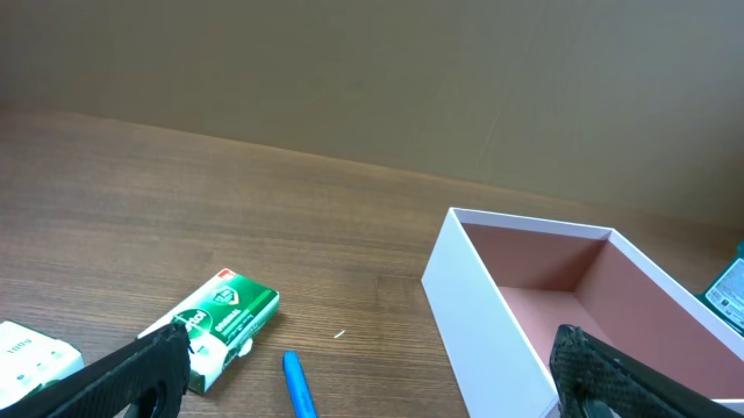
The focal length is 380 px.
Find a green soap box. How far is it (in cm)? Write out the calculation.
Position in the image: (226, 311)
Edges: (191, 296), (245, 355)
Span in pixels = sqrt((245 - 191)^2 + (355 - 296)^2) = 80 px
Physical span: about 5.9 cm
Distance = focal length * physical span / span in pixels = 380 * 5.9 / 80 = 28.0 cm
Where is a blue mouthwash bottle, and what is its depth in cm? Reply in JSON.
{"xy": [722, 296], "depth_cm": 41.2}
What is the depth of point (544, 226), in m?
0.378
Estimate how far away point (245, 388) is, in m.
0.257
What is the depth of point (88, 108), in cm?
55.6
